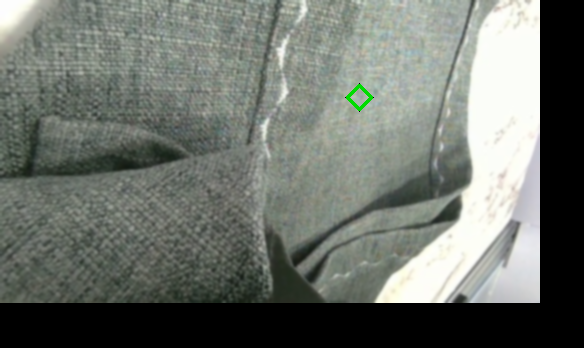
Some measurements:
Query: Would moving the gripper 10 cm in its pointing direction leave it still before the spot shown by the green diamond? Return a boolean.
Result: False
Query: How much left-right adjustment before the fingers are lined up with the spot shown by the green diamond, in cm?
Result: Approximately 4.1 cm right.
